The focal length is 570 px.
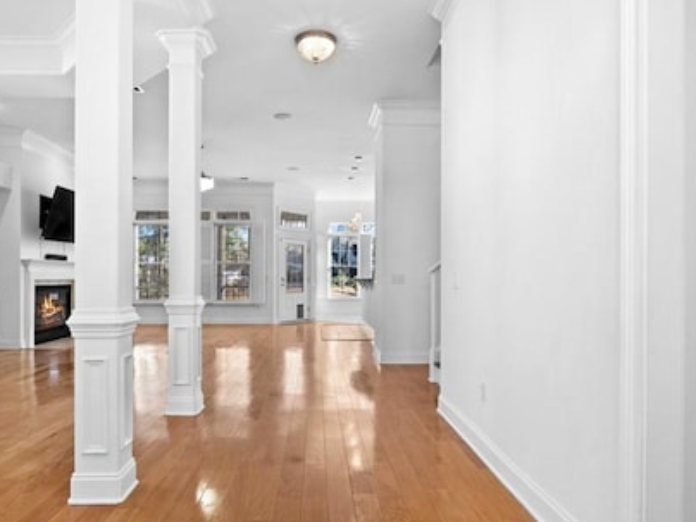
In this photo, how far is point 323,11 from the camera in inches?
177

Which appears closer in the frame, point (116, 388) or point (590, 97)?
point (590, 97)

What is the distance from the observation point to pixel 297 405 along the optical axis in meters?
4.60

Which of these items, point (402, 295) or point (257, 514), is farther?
point (402, 295)

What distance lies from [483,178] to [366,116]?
432cm

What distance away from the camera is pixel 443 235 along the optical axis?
435cm

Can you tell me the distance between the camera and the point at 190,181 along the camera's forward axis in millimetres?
4277

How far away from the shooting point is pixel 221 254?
41.1ft

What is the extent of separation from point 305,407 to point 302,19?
10.2 ft

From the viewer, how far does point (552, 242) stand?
2.43 m

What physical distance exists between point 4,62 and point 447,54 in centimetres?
398

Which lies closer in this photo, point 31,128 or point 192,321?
point 192,321

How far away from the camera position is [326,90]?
21.1ft

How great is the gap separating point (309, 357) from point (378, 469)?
4.51 metres

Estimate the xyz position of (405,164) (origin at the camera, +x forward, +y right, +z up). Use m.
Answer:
(7.02, 0.69, 1.16)

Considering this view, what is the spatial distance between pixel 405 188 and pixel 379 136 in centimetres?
75

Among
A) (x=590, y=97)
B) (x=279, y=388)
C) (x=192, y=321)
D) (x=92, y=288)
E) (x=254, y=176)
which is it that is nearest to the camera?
(x=590, y=97)

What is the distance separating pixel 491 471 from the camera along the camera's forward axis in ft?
10.1

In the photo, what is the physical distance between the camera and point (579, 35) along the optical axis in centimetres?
220

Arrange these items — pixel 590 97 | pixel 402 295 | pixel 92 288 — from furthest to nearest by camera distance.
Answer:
1. pixel 402 295
2. pixel 92 288
3. pixel 590 97

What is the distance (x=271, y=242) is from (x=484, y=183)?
952 centimetres

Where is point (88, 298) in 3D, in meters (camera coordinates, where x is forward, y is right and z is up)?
(2.63, -1.22, -0.18)

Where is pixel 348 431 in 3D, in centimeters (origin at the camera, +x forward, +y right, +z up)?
(383, 0, -116)
